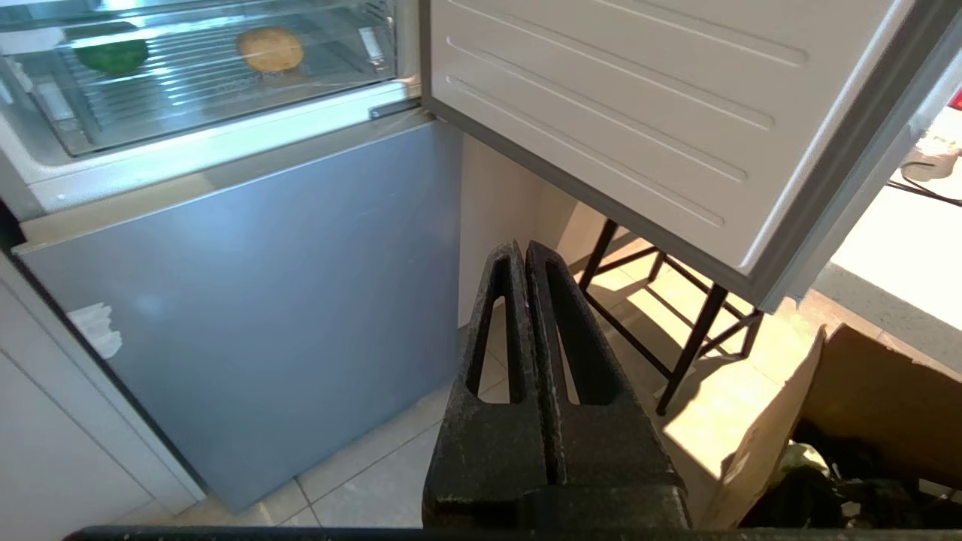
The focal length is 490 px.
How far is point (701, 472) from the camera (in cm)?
118.4
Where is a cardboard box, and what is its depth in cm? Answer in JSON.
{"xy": [876, 397], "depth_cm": 104.2}
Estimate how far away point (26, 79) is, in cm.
50.9
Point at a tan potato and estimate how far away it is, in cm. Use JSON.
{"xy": [268, 46], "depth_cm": 64.8}
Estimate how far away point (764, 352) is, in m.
1.45
